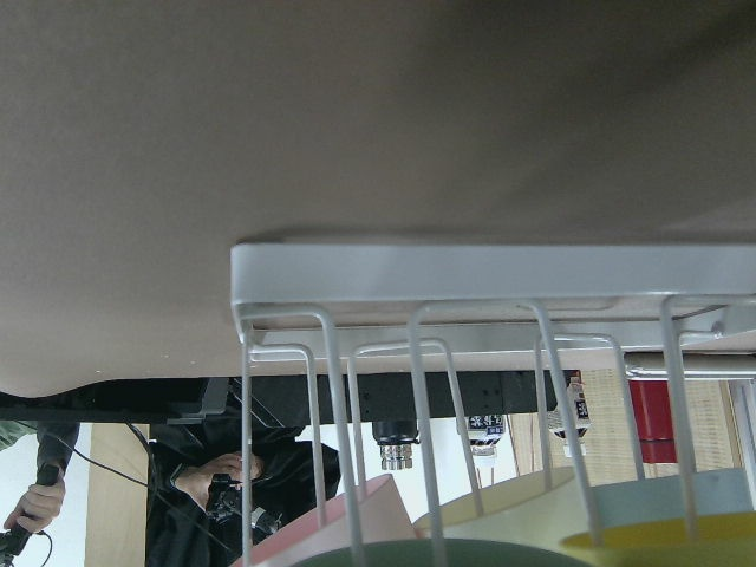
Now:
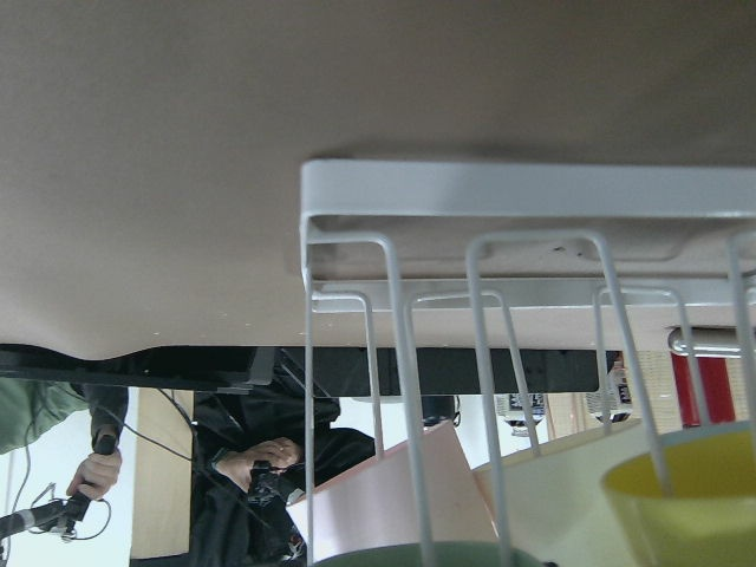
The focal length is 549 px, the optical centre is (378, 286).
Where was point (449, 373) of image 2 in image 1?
[406, 399]
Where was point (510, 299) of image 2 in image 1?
[454, 346]
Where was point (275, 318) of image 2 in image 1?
[224, 356]
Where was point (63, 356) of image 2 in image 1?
[3, 394]
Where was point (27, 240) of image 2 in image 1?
out of view
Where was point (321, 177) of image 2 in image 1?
[253, 262]
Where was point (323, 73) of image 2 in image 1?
[238, 178]
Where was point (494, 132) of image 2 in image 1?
[425, 220]
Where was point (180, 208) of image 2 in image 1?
[105, 280]
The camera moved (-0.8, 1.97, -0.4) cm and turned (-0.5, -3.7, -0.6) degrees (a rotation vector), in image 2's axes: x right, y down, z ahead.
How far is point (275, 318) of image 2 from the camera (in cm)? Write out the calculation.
In image 1: (224, 356)
Lens distortion: small
With the camera's turn undone = (224, 356) rotated by (0.5, 3.7, 0.6) degrees = (261, 349)
Shift in y = 349 - 318 = 31 px
Pixels from centre = 349 - 286 = 63 px
Depth = (focal length * move down - pixels from centre * move ahead) / shift = (549 * 1.97 - 63 * (-0.4)) / 31 = (1081.53 - (-25.2)) / 31 = 1106.73 / 31 = 35.7 cm
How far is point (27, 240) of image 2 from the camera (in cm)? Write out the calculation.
In image 1: out of view, so can't triangulate
Depth: about 19.0 cm
